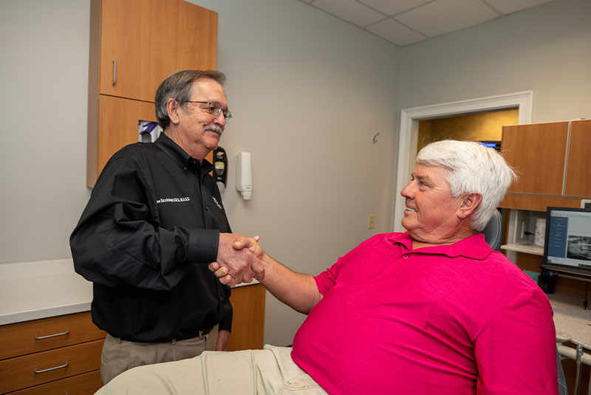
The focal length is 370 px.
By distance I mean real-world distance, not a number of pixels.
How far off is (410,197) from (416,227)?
0.37 feet

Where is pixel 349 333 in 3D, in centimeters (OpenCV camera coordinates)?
(17, 42, 116)

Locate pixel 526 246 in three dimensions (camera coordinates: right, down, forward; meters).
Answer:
(1.77, 0.37, 2.86)

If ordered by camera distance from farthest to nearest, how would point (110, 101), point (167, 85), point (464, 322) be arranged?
point (110, 101) → point (167, 85) → point (464, 322)

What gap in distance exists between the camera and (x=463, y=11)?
315 centimetres

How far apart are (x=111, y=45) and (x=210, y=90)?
28.6 inches

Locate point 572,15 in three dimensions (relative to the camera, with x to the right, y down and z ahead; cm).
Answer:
(212, -140, 286)

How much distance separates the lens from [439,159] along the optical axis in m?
1.32

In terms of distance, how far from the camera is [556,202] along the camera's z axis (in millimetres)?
2586

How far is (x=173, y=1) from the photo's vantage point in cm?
211

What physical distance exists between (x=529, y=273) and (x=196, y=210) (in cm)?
242

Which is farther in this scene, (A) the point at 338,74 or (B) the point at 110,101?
(A) the point at 338,74

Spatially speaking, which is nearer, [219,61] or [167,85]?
[167,85]

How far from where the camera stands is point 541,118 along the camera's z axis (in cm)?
300

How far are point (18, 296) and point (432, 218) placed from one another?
1904 mm

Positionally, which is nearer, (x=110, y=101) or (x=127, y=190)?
(x=127, y=190)

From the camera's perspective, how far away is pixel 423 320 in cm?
110

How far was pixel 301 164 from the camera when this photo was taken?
127 inches

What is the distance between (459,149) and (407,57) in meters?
3.07

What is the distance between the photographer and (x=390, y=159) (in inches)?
159

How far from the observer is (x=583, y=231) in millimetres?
2232

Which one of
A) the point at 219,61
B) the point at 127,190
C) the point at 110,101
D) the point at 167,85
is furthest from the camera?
the point at 219,61

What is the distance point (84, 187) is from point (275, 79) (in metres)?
1.62
